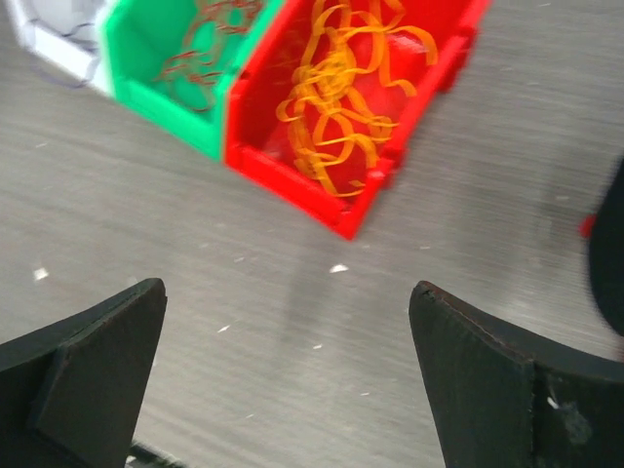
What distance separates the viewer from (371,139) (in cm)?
32.5

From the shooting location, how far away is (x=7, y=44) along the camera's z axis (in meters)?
0.43

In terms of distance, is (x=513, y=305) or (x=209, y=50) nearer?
(x=513, y=305)

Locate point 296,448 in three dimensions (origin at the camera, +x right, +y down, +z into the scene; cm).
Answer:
(-1.2, 16.5, 32.2)

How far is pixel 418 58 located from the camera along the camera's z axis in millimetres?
338

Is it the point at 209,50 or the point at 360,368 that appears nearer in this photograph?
the point at 360,368

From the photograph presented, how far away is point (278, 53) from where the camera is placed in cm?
29.6

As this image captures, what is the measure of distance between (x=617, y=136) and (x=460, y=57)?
0.443 feet

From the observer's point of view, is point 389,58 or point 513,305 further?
point 389,58

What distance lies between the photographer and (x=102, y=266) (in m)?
0.37

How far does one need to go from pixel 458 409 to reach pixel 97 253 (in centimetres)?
35.6

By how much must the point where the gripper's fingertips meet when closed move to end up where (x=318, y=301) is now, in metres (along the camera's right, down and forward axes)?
(0.015, 0.034, 0.185)

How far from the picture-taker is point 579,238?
309mm

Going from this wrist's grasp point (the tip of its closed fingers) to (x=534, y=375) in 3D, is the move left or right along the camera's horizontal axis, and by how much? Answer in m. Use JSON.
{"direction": "right", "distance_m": 0.049}

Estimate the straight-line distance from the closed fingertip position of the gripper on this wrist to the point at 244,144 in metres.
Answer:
0.19

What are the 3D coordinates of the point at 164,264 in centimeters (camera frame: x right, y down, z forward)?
(-12.9, 2.7, 36.1)

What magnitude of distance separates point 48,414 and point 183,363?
0.936 ft

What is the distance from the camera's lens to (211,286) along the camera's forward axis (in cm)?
35.1

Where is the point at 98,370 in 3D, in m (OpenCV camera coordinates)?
(-0.051, 0.033, 0.098)

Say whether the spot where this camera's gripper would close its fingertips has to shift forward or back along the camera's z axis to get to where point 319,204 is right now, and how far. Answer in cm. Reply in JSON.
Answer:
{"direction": "forward", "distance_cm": 15.5}

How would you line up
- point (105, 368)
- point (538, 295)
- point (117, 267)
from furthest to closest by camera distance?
1. point (117, 267)
2. point (538, 295)
3. point (105, 368)

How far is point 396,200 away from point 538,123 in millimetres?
120

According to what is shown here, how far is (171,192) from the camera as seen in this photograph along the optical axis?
0.37 meters

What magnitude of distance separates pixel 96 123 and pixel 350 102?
244mm

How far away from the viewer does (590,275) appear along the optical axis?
7.42 inches

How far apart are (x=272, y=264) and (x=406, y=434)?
16.3cm

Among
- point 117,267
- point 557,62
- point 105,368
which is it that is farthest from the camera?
point 117,267
